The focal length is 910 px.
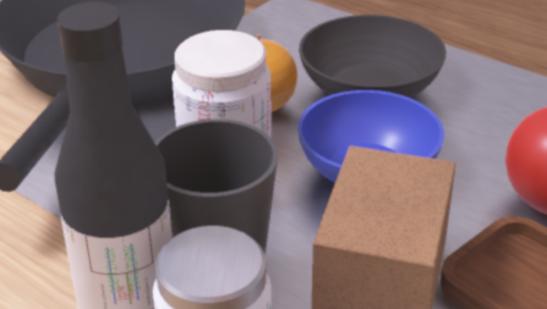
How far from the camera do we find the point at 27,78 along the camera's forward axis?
80.0cm

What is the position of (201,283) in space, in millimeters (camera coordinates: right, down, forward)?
(-36, 65, 454)

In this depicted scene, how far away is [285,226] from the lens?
2.158 ft

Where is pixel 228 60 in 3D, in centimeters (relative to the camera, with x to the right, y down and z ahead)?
(-3.1, -6.4, 62.1)

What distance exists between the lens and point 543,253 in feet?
2.070

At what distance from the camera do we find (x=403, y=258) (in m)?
0.529

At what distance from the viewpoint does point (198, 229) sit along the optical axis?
48.8cm

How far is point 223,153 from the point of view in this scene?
58.3 centimetres

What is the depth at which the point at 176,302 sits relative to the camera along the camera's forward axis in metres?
0.453

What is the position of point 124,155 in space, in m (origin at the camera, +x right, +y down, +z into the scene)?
(-0.076, 0.001, 0.459)

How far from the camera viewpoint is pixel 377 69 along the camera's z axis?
82.5 cm

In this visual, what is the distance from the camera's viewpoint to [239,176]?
58.9 centimetres

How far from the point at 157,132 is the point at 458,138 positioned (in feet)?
0.802
